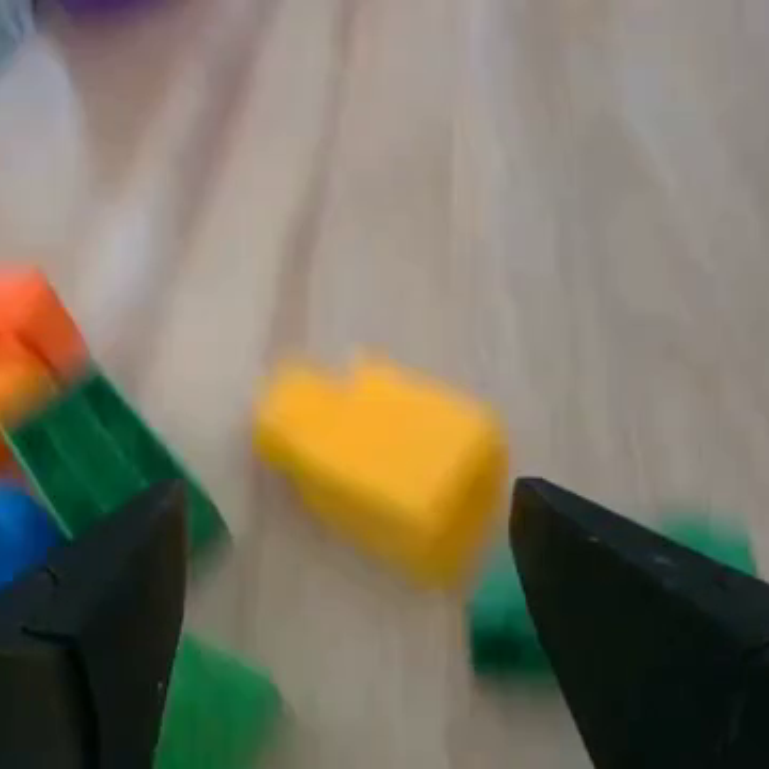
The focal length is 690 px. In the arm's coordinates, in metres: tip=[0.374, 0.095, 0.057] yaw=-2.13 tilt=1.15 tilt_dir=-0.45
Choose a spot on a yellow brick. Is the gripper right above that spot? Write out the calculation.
Yellow brick: at (383, 462)
Going straight down, the gripper lands at: (405, 654)
Error right in the image ≈ 0.003 m
Error up in the image ≈ 0.028 m
Image right, in the arm's axes = (cos(yaw), sin(yaw)) = (cos(-2.13), sin(-2.13)) = (-0.531, -0.848)
Image up, in the arm's axes = (-sin(yaw), cos(yaw)) = (0.848, -0.531)
Move = error right × image right + error up × image up = 0.003 × (-0.531, -0.848) + 0.028 × (0.848, -0.531) = (0.022, -0.017) m
New position = tip + move = (0.374, 0.095) + (0.022, -0.017) = (0.396, 0.078) m
Length of the move = √(0.022² + (-0.017)²) = 0.028 m
Lined up (within 0.02 m)? 0.028 ≥ 0.02, so no
